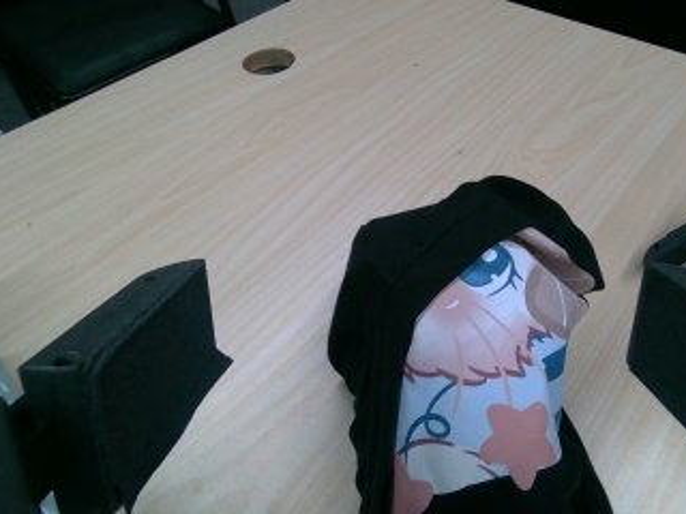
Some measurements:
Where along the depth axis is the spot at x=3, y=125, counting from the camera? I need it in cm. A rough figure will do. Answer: 153 cm
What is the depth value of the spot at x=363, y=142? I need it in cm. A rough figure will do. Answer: 36 cm
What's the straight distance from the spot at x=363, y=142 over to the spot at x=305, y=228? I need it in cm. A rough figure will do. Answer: 9 cm
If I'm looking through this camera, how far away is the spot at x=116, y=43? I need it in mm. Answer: 921 mm
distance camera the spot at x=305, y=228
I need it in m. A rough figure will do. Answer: 0.31 m
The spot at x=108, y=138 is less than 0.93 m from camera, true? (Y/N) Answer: Y
